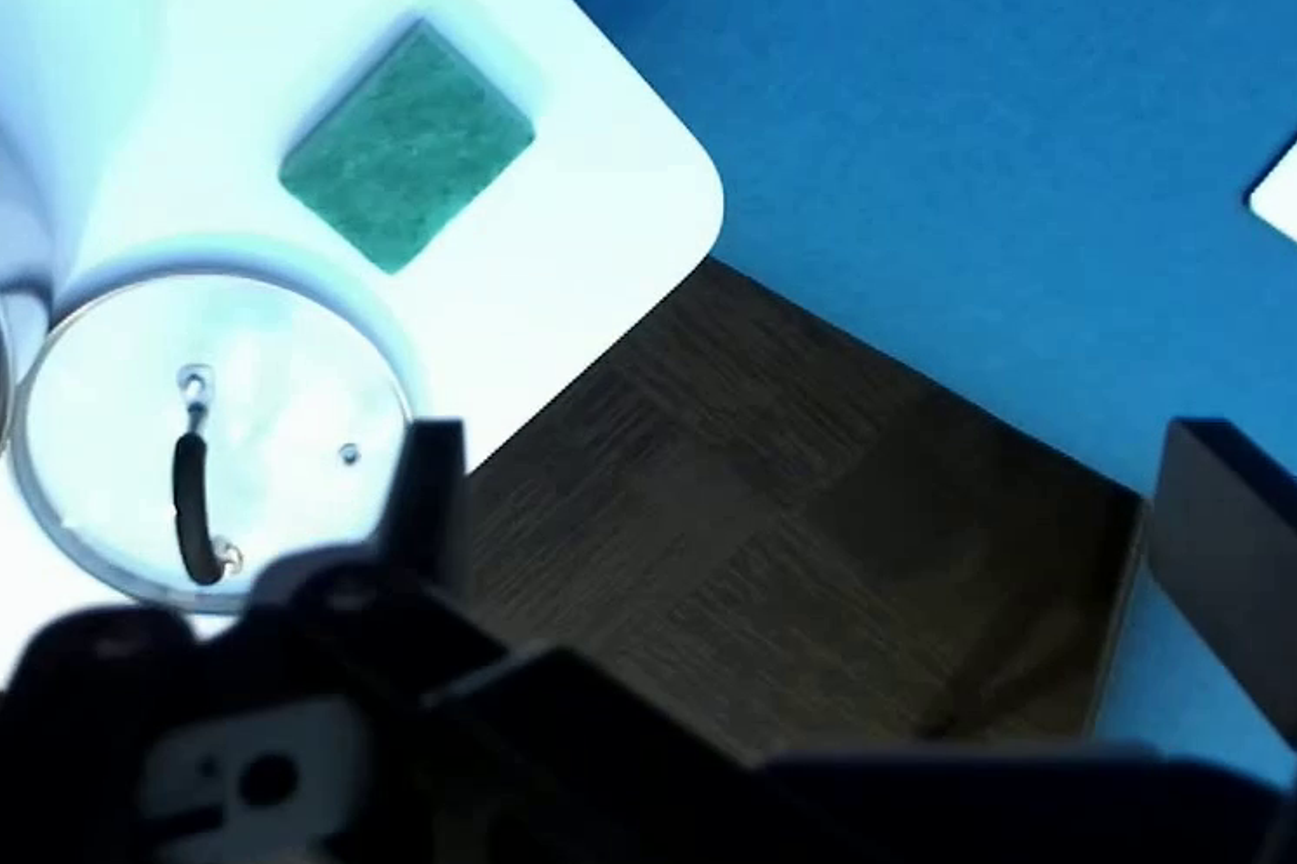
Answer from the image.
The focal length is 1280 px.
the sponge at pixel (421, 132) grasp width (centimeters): 8
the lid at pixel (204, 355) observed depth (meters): 0.53
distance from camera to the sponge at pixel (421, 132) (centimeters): 48
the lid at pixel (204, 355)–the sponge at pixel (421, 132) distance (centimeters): 14
